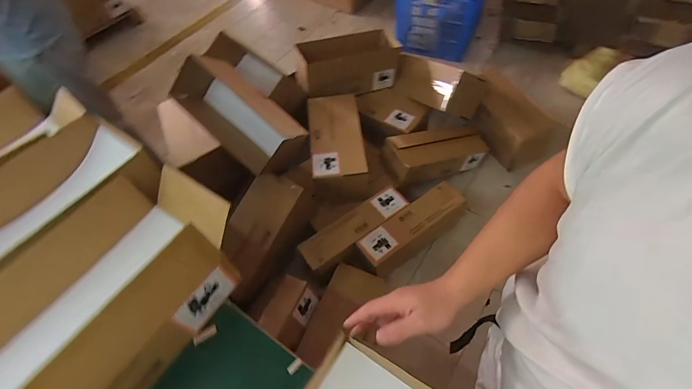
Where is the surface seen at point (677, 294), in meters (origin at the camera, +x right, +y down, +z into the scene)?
(0.183, 0.055, 0.194)

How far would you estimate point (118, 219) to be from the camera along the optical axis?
677 millimetres

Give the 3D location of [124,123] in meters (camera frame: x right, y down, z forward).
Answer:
(-0.920, -0.294, 1.457)

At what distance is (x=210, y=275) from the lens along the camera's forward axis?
657mm

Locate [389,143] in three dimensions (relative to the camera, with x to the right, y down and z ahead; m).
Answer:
(0.204, -0.238, 1.634)

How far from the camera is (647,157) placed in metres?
0.210

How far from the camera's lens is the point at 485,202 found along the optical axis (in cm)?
167.1

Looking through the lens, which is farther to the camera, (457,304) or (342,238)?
(342,238)

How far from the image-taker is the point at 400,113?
1747mm

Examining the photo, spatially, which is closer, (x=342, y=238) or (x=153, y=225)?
(x=153, y=225)

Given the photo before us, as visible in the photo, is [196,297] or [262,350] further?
[262,350]

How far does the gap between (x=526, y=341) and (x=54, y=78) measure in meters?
1.489

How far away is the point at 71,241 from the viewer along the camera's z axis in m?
0.637

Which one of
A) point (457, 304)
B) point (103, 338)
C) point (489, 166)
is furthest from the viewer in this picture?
point (489, 166)

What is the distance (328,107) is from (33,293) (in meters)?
1.244

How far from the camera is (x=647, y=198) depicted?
0.211m

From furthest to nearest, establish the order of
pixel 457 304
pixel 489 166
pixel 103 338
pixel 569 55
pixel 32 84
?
pixel 569 55 > pixel 489 166 > pixel 32 84 > pixel 103 338 > pixel 457 304

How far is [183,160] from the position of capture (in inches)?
55.36

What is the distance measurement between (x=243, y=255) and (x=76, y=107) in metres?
0.694

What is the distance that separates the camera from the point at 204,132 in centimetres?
135.6

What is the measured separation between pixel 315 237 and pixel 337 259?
127 millimetres

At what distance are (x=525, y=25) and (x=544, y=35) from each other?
136mm

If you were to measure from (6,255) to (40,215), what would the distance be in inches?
4.92
